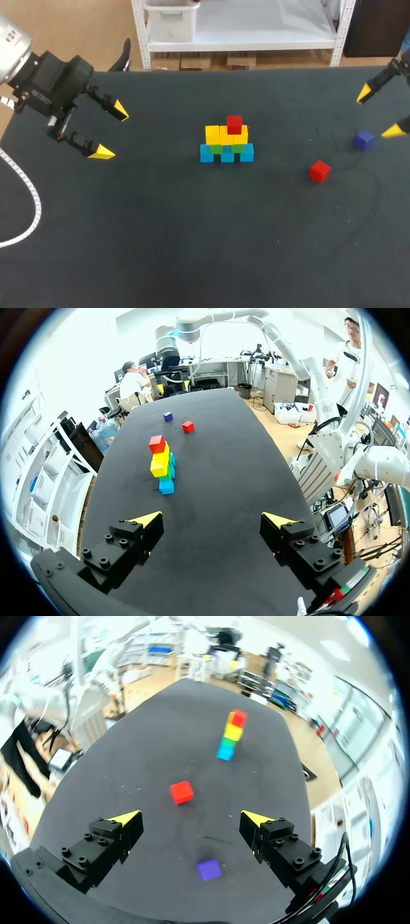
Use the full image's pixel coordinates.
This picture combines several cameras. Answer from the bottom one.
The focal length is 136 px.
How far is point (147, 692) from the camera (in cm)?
223.7
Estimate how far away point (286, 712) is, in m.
3.132
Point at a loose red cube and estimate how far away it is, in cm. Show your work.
Pixel: (182, 792)
Edge pixels: (172, 795), (192, 789)
Apparent span = √((192 - 172)² + (795 - 789)²) = 21 px
Real span ≈ 3.9 cm
Depth = focal length × real span / apparent span = 136 × 3.9 / 21 = 25.3 cm
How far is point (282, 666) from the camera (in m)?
2.714
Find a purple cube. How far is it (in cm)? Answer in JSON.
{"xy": [209, 869], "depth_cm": 16.5}
